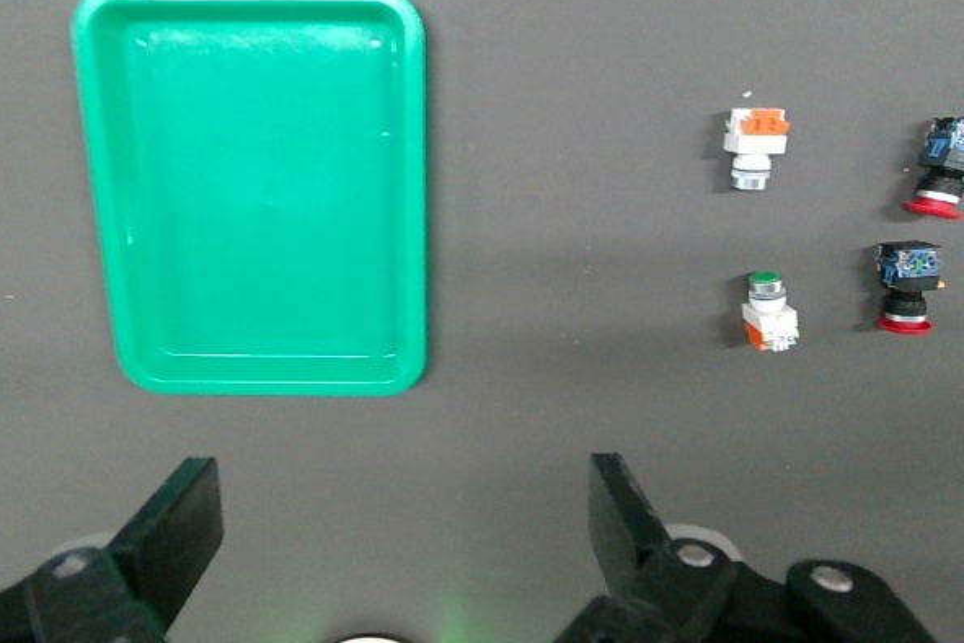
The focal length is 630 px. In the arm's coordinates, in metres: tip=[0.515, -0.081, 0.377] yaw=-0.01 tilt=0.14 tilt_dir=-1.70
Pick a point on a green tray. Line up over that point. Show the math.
Green tray: at (255, 185)
Going straight down, the gripper lands at: (441, 228)
Offset right in the image ≈ -0.155 m
Offset up in the image ≈ 0.039 m
Image right, in the arm's axes = (cos(yaw), sin(yaw)) = (cos(-0.01), sin(-0.01)) = (1.000, -0.010)
Image up, in the arm's axes = (-sin(yaw), cos(yaw)) = (0.010, 1.000)
Move = offset right × image right + offset up × image up = -0.155 × (1.000, -0.010) + 0.039 × (0.010, 1.000) = (-0.155, 0.041) m
Goal = tip + move = (0.515, -0.081) + (-0.155, 0.041) = (0.360, -0.040) m
Distance to move = √((-0.155)² + 0.041²) = 0.160 m
Already lined up (within 0.02 m)? 0.160 ≥ 0.02, so no
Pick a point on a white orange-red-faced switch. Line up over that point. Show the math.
White orange-red-faced switch: at (757, 144)
Going straight down, the gripper lands at: (441, 228)
Offset right in the image ≈ 0.248 m
Offset up in the image ≈ 0.068 m
Image right, in the arm's axes = (cos(yaw), sin(yaw)) = (cos(-0.01), sin(-0.01)) = (1.000, -0.010)
Image up, in the arm's axes = (-sin(yaw), cos(yaw)) = (0.010, 1.000)
Move = offset right × image right + offset up × image up = 0.248 × (1.000, -0.010) + 0.068 × (0.010, 1.000) = (0.249, 0.066) m
Goal = tip + move = (0.515, -0.081) + (0.249, 0.066) = (0.764, -0.015) m
Distance to move = √(0.249² + 0.066²) = 0.258 m
Already lined up (within 0.02 m)? 0.258 ≥ 0.02, so no
